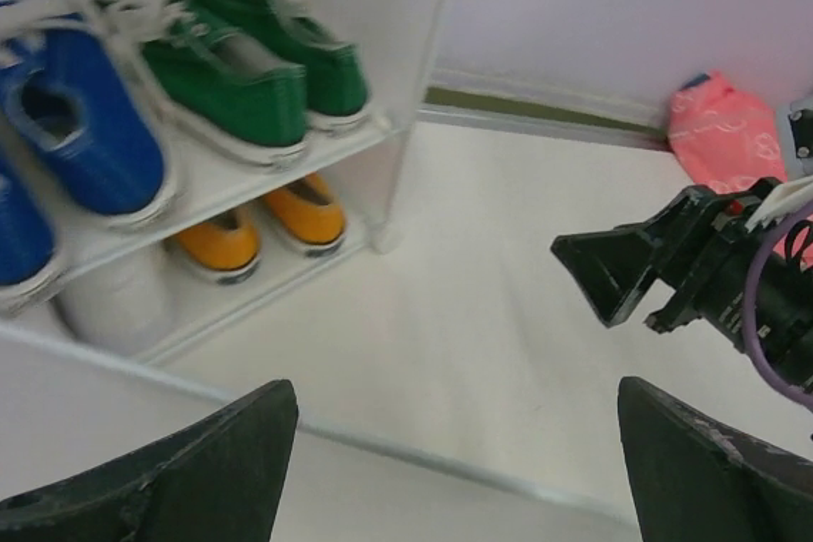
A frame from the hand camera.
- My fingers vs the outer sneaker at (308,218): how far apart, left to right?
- 13.5 centimeters left
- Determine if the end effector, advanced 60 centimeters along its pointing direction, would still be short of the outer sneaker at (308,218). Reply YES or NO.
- NO
